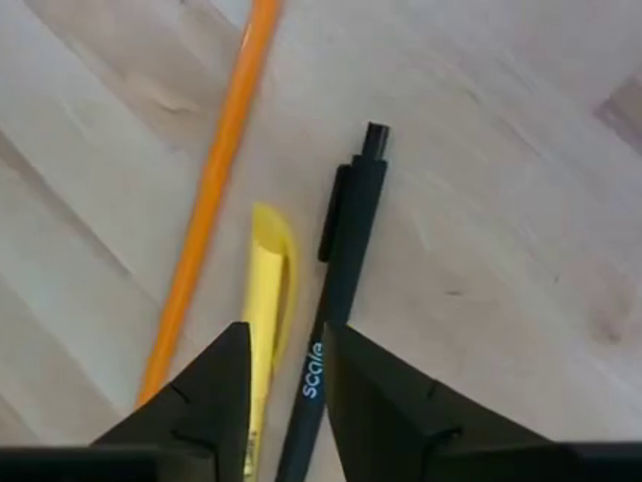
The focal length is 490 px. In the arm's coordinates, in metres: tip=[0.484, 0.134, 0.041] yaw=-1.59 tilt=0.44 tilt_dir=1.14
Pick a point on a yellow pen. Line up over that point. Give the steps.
Yellow pen: pixel (271, 277)
Where the gripper would land: (338, 304)
Gap right in the picture ≈ -0.019 m
Gap up in the picture ≈ 0.008 m
Picture right, in the arm's axes = (cos(yaw), sin(yaw)) = (cos(-1.59), sin(-1.59)) = (-0.019, -1.000)
Picture up, in the arm's axes = (-sin(yaw), cos(yaw)) = (1.000, -0.019)
Move = gap right × picture right + gap up × picture up = -0.019 × (-0.019, -1.000) + 0.008 × (1.000, -0.019) = (0.008, 0.019) m
New position = tip + move = (0.484, 0.134) + (0.008, 0.019) = (0.492, 0.153) m
Length of the move = √(0.008² + 0.019²) = 0.021 m
Lined up before the move (within 0.02 m)? 0.021 ≥ 0.02, so no
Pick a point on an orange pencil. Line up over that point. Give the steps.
Orange pencil: pixel (174, 307)
Where the gripper would land: (338, 304)
Gap right in the picture ≈ -0.056 m
Gap up in the picture ≈ -0.006 m
Picture right, in the arm's axes = (cos(yaw), sin(yaw)) = (cos(-1.59), sin(-1.59)) = (-0.019, -1.000)
Picture up, in the arm's axes = (-sin(yaw), cos(yaw)) = (1.000, -0.019)
Move = gap right × picture right + gap up × picture up = -0.056 × (-0.019, -1.000) + (-0.006) × (1.000, -0.019) = (-0.005, 0.056) m
New position = tip + move = (0.484, 0.134) + (-0.005, 0.056) = (0.479, 0.190) m
Length of the move = √((-0.005)² + 0.056²) = 0.056 m
Lined up before the move (within 0.02 m)? 0.056 ≥ 0.02, so no
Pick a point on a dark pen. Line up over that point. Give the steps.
Dark pen: pixel (360, 177)
Where the gripper would land: (338, 304)
Gap right in the picture ≈ 0.005 m
Gap up in the picture ≈ 0.037 m
Picture right, in the arm's axes = (cos(yaw), sin(yaw)) = (cos(-1.59), sin(-1.59)) = (-0.019, -1.000)
Picture up, in the arm's axes = (-sin(yaw), cos(yaw)) = (1.000, -0.019)
Move = gap right × picture right + gap up × picture up = 0.005 × (-0.019, -1.000) + 0.037 × (1.000, -0.019) = (0.037, -0.006) m
New position = tip + move = (0.484, 0.134) + (0.037, -0.006) = (0.521, 0.128) m
Length of the move = √(0.037² + (-0.006)²) = 0.037 m
Lined up before the move (within 0.02 m)? 0.037 ≥ 0.02, so no
